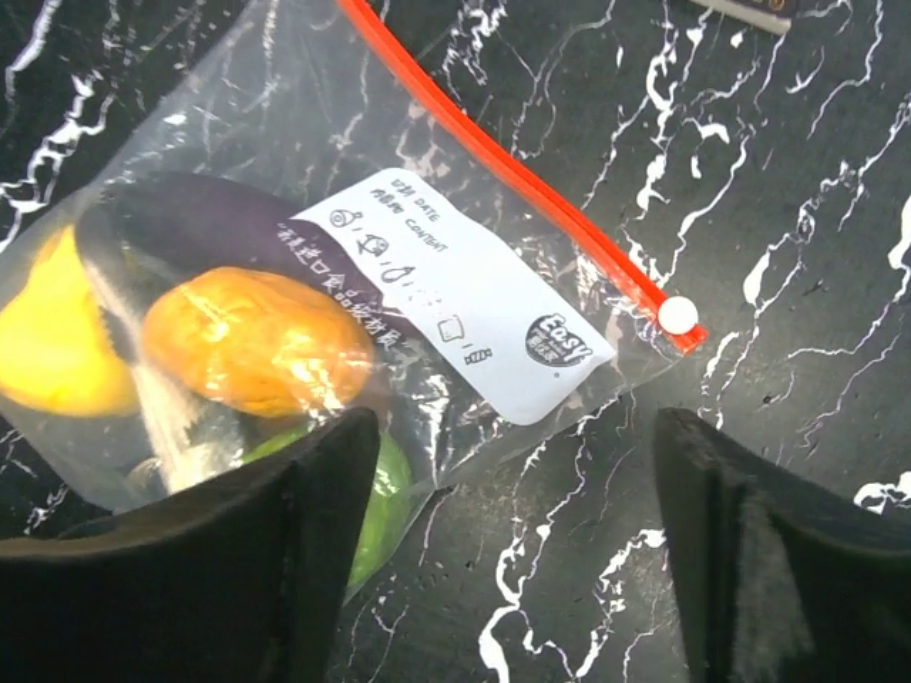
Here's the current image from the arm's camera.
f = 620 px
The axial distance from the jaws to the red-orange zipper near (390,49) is 0.232m.
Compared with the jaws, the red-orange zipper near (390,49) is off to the left.
